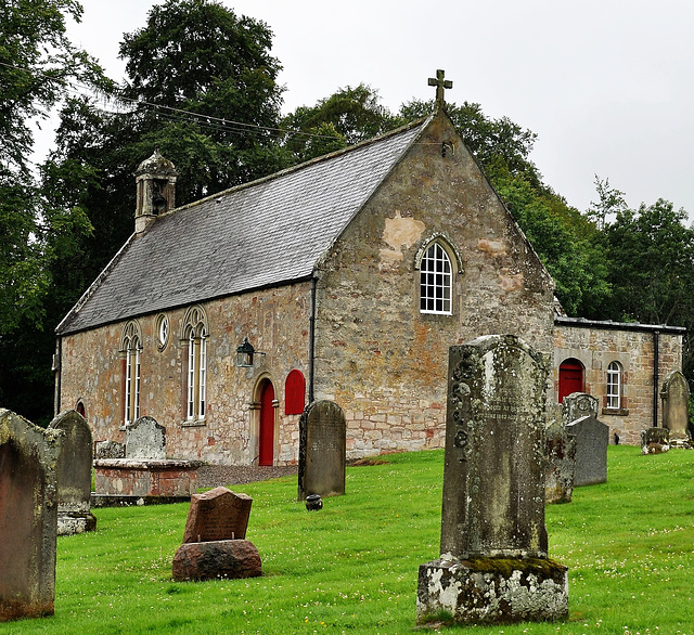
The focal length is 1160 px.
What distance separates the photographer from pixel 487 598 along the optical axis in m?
10.1

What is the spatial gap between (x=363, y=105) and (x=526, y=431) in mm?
54816

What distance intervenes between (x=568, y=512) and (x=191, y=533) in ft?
21.5

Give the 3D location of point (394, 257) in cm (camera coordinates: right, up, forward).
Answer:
(128, 163, 3134)

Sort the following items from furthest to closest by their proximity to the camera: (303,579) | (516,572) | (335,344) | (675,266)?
(675,266) → (335,344) → (303,579) → (516,572)

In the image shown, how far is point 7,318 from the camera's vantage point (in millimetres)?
39688

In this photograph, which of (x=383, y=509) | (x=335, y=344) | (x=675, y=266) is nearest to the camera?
(x=383, y=509)

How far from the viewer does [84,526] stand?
711 inches

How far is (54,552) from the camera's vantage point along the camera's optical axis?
1107 centimetres

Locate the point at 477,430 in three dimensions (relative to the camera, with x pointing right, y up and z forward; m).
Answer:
(1.17, -1.01, 10.32)

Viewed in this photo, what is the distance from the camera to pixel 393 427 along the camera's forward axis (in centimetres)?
3088

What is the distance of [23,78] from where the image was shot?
129 feet

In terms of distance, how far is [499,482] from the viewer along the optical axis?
10336mm

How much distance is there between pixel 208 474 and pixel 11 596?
18.5 metres

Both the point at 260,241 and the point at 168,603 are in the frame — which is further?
the point at 260,241

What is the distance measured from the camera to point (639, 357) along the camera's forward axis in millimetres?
37375

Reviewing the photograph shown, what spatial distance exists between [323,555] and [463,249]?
19120mm

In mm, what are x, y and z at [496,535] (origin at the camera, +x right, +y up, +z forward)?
(1326, -1944, 10281)

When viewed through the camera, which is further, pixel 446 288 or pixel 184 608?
pixel 446 288

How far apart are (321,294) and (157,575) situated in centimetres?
1702

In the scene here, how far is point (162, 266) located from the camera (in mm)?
41594

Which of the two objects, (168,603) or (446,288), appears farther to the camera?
(446,288)

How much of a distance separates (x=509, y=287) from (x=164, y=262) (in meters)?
14.0
